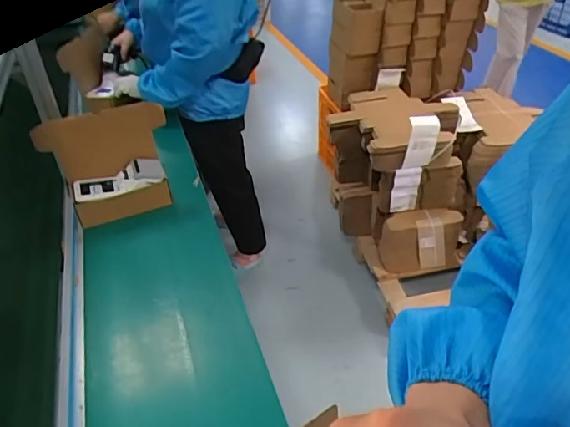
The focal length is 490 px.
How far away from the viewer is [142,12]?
1.635 m

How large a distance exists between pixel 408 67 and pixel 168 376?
2.008 metres

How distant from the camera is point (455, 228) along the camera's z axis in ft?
6.021

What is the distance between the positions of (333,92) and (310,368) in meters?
1.482

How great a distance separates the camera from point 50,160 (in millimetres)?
1190

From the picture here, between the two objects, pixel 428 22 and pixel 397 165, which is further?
pixel 428 22

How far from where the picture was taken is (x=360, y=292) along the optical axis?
2032 mm

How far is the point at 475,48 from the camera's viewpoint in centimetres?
243.8

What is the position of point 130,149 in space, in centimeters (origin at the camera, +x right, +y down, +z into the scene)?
(-39.3, -16.3, 123.9)

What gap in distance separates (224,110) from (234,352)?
40.91 inches

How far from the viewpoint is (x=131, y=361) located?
34.85 inches

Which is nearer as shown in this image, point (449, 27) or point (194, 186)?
point (194, 186)

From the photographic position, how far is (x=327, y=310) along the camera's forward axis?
1947 millimetres

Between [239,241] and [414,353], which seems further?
[239,241]

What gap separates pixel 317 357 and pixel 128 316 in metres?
0.944

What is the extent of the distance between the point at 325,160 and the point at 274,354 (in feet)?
4.477

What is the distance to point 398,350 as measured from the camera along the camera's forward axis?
371 mm

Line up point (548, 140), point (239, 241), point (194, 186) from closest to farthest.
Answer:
1. point (548, 140)
2. point (194, 186)
3. point (239, 241)

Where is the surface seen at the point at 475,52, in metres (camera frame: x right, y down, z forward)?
(0.962, -0.814, 2.457)

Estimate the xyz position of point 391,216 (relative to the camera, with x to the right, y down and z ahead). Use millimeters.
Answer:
(418, 10, 1904)

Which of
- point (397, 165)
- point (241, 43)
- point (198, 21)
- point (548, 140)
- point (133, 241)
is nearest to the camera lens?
point (548, 140)

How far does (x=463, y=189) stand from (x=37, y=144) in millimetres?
1576

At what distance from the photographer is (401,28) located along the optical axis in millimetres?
2278
